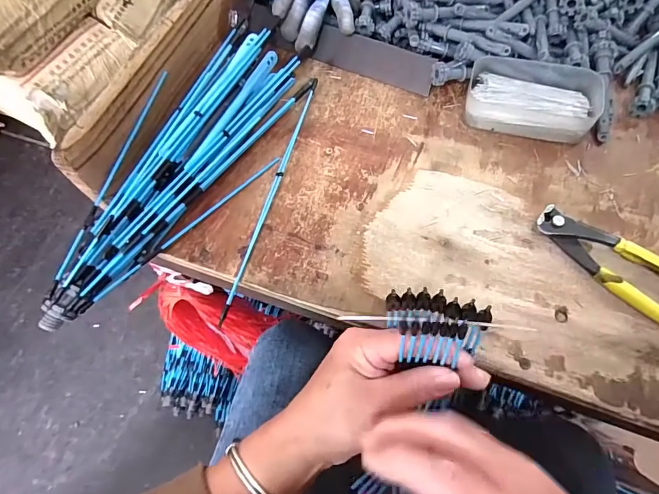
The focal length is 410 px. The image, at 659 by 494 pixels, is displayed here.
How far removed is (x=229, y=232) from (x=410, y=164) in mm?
179

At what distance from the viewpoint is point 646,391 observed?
289 mm

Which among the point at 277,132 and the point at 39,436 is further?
the point at 39,436

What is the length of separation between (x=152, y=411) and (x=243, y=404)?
32.45 inches

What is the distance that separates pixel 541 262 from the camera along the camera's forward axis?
33.8cm

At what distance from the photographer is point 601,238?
327 millimetres

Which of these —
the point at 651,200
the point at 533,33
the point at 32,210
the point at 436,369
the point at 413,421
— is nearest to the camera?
the point at 413,421

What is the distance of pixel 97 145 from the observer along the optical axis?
33.4cm

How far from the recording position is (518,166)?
377 millimetres

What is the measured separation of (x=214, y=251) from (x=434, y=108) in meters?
0.26

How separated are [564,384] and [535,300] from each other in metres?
0.06

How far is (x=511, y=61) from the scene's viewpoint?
1.316ft

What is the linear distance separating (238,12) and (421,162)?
27.0cm

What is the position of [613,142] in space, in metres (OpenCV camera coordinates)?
(0.276, -0.101, 0.383)

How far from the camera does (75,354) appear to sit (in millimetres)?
1199

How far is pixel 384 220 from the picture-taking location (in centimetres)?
36.5

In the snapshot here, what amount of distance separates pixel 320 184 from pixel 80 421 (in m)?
1.10

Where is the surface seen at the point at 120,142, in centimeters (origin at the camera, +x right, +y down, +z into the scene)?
(-17.4, -8.8, 35.2)

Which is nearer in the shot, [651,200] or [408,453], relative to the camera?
[408,453]

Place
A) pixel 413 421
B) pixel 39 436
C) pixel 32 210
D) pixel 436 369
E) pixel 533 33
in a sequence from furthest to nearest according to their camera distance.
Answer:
pixel 32 210, pixel 39 436, pixel 533 33, pixel 436 369, pixel 413 421

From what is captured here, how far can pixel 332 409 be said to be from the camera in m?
0.25

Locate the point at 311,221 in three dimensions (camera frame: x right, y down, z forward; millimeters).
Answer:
(-15, -23, 369)

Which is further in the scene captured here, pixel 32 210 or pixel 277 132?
pixel 32 210
